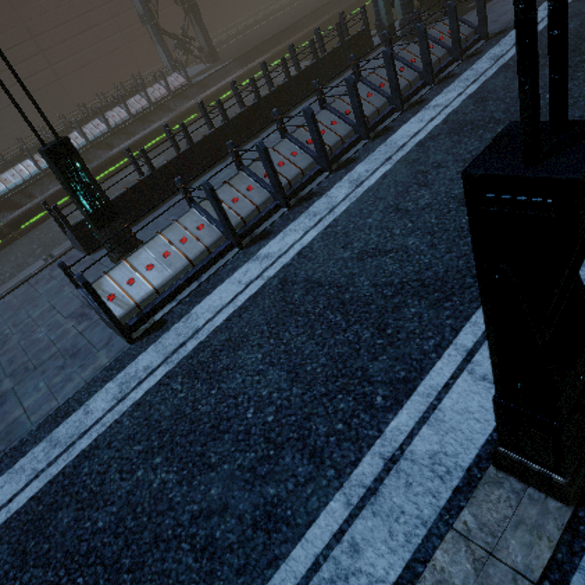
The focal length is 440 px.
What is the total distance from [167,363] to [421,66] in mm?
8579

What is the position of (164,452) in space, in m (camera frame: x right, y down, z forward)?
(-1.37, 1.69, 4.69)

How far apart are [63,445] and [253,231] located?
4288mm

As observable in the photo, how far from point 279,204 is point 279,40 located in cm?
2040

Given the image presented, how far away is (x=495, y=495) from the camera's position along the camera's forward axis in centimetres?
337

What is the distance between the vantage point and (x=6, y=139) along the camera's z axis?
28634mm

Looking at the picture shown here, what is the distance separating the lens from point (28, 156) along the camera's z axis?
18123 mm

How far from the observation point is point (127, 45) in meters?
32.5

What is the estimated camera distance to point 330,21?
24216 mm

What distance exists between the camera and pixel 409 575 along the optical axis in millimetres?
3205

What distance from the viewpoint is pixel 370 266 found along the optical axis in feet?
19.3

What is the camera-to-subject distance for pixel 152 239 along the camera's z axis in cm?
713

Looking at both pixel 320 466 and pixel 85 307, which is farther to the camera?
pixel 85 307

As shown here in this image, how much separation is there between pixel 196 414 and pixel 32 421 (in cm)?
262

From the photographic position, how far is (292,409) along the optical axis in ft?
15.0

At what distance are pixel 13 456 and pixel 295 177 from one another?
613 cm

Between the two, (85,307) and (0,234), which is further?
(0,234)

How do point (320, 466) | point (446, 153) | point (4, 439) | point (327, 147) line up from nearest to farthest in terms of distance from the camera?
point (320, 466) < point (4, 439) < point (446, 153) < point (327, 147)

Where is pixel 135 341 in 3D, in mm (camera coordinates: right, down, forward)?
(-2329, 711, 6422)

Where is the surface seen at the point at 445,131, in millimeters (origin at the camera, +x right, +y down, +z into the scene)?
(2683, -2872, 8024)

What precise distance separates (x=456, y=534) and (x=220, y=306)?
4074 mm

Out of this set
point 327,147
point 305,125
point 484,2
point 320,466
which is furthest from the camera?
point 484,2

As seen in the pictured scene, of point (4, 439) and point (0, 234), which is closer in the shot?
point (4, 439)
